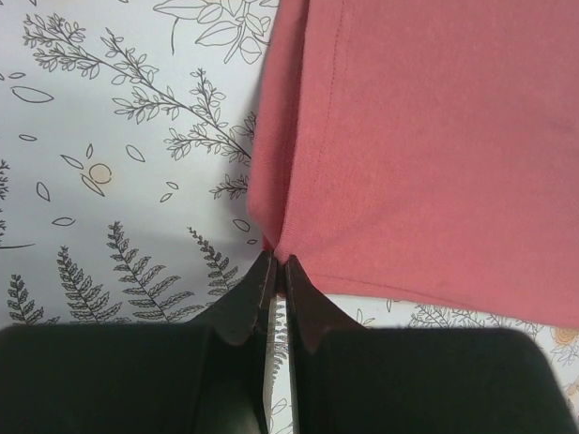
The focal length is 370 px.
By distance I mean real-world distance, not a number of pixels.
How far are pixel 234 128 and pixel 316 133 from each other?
1.55 inches

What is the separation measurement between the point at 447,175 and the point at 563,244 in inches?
5.11

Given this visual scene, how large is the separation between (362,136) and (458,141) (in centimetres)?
6.4

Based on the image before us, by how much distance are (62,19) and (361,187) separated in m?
0.14

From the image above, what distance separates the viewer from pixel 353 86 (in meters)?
0.17

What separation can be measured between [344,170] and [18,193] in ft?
0.43

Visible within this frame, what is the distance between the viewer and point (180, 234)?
14.9 centimetres

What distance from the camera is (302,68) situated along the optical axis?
156 millimetres

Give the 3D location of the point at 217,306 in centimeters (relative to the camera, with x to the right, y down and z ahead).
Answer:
(-1.8, 2.2, 9.0)

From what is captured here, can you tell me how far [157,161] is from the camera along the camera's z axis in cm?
13.9

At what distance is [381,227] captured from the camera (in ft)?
0.64

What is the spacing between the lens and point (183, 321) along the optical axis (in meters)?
0.16

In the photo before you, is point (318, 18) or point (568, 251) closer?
point (318, 18)

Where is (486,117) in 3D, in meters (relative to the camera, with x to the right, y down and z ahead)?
(0.112, -0.057, 0.210)

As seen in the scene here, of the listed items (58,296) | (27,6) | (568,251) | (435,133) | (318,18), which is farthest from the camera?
(568,251)

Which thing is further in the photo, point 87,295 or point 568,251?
point 568,251

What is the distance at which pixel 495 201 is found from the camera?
226mm

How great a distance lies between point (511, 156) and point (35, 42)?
24.4 cm

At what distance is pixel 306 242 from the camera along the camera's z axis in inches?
6.99

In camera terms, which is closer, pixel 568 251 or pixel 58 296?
pixel 58 296

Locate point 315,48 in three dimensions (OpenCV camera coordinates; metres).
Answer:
(0.011, -0.072, 0.157)

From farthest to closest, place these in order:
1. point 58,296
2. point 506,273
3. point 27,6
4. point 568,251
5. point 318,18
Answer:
point 568,251 → point 506,273 → point 318,18 → point 58,296 → point 27,6

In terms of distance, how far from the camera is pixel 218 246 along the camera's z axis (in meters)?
0.16
